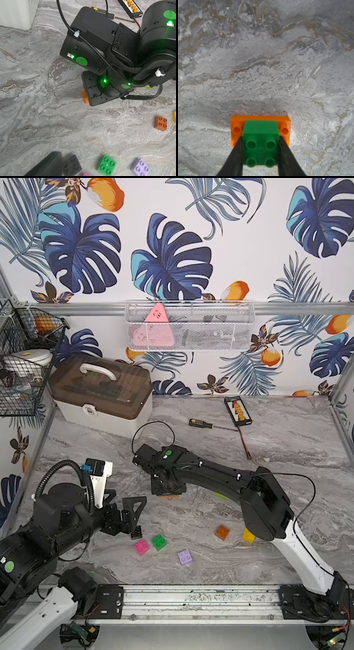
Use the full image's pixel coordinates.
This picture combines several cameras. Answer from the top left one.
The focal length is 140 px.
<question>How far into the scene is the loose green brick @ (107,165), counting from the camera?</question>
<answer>Roughly 32.1 centimeters.</answer>
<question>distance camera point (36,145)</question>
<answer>Roughly 34.1 centimeters.</answer>
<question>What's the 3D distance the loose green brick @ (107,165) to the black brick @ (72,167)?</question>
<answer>Roughly 7.3 centimeters.</answer>
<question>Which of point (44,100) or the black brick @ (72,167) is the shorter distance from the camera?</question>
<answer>The black brick @ (72,167).</answer>
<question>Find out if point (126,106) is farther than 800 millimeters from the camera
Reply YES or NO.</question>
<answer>NO.</answer>
